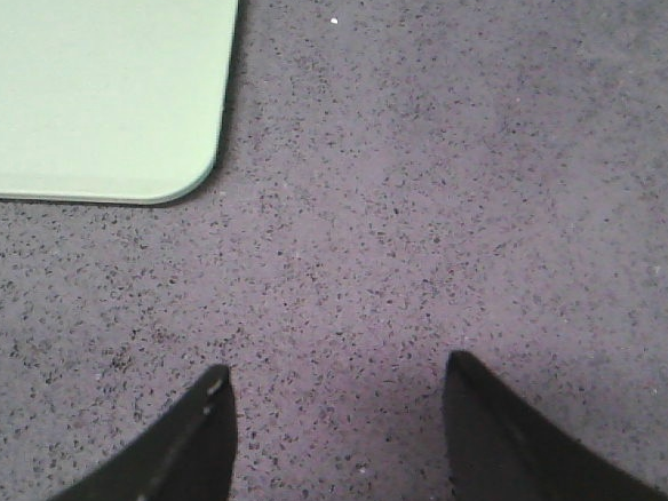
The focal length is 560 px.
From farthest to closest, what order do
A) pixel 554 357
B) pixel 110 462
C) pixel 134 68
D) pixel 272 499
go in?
pixel 134 68, pixel 554 357, pixel 272 499, pixel 110 462

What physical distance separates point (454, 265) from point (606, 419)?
0.312ft

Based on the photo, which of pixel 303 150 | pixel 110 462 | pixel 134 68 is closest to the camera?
pixel 110 462

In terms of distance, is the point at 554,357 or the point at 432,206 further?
the point at 432,206

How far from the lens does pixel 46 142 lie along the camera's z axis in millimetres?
313

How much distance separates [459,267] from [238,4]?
0.737 ft

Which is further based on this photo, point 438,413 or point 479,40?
point 479,40

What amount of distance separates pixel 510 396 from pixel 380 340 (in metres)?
0.174

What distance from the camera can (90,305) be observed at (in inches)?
10.71

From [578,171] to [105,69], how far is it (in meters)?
0.278

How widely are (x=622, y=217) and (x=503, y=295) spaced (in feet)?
0.265

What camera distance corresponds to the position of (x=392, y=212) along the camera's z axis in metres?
0.295

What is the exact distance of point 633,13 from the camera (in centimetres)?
36.1

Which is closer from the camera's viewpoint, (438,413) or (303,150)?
(438,413)

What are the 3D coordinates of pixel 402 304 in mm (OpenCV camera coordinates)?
(33, 26, 272)

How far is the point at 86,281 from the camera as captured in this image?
0.277 metres

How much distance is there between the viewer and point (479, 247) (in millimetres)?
285

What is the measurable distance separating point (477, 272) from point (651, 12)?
22.8 cm

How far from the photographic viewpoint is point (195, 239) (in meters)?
0.288

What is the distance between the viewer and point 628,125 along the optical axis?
12.60 inches

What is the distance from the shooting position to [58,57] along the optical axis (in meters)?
0.340

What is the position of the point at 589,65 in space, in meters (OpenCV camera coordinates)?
(0.155, -0.112, 0.340)

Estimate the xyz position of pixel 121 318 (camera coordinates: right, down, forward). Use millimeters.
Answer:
(-101, 32, 269)
